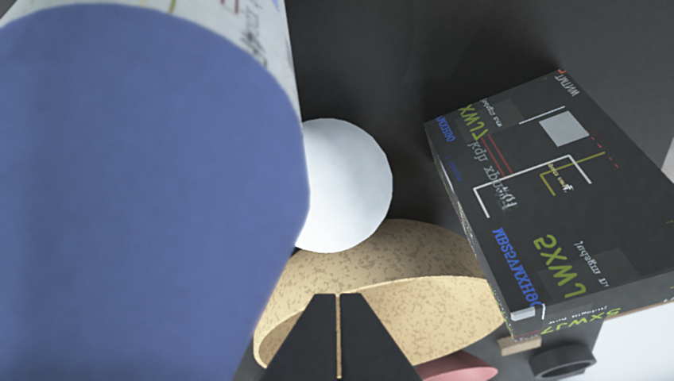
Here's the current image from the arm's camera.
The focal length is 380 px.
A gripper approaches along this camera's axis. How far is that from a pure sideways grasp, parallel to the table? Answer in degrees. 39 degrees
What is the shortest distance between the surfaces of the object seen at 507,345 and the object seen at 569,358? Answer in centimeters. 10.7cm
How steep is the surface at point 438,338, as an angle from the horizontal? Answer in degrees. 85 degrees
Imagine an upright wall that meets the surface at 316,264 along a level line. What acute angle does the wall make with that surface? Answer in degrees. 14 degrees
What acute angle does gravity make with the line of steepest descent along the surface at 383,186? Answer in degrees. 29 degrees
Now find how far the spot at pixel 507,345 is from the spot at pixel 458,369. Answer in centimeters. 9.1cm
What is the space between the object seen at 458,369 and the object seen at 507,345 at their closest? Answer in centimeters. 2.5cm
